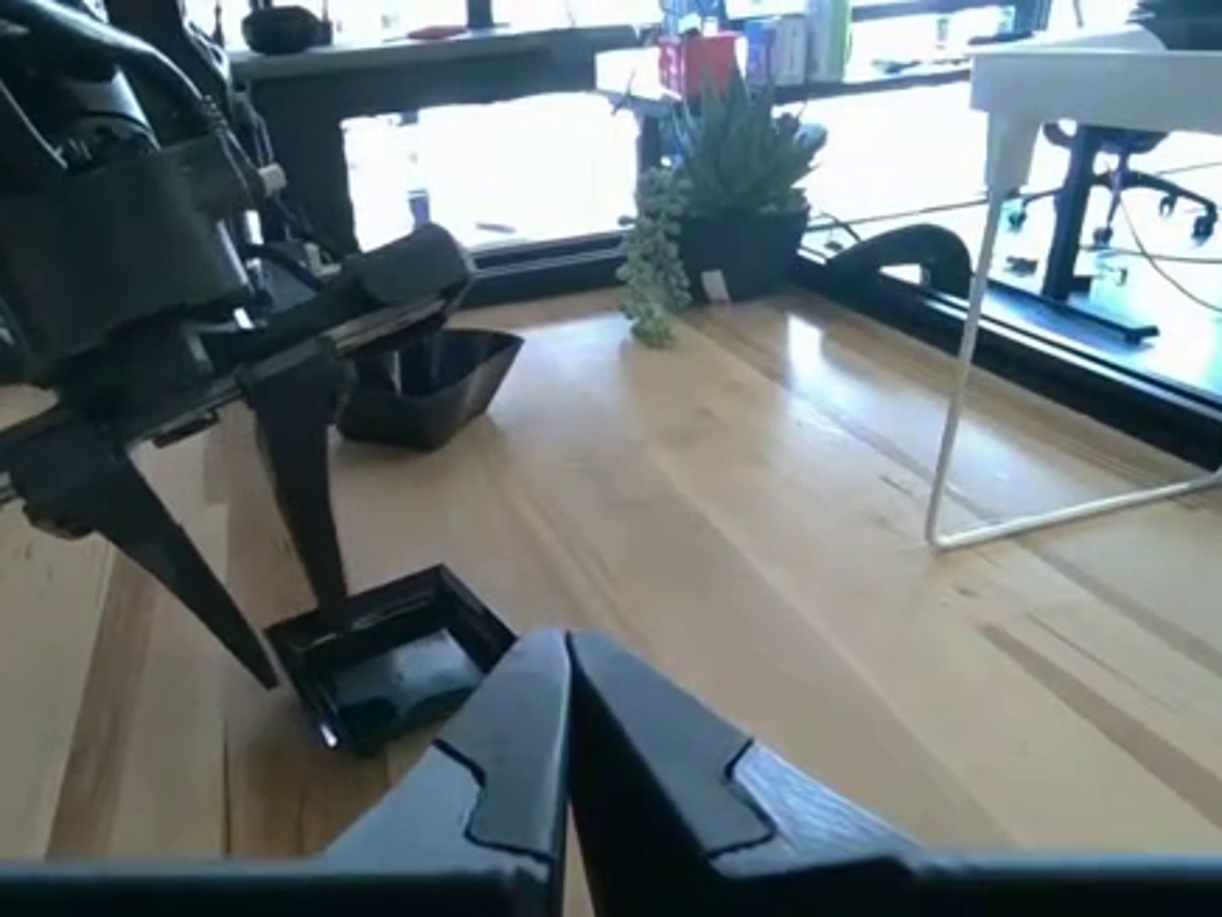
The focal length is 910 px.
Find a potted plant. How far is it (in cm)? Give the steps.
Position in the image: (716, 234)
Endpoints: (639, 197), (799, 237)
Apparent size = √((799 - 639)² + (237 - 197)²) = 165 px
True size ≈ 10.1 cm
Depth = focal length · true size / apparent size = 910 · 10.1 / 165 = 55.7 cm
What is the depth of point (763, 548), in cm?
32.7
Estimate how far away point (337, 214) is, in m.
1.017
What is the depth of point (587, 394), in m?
0.467
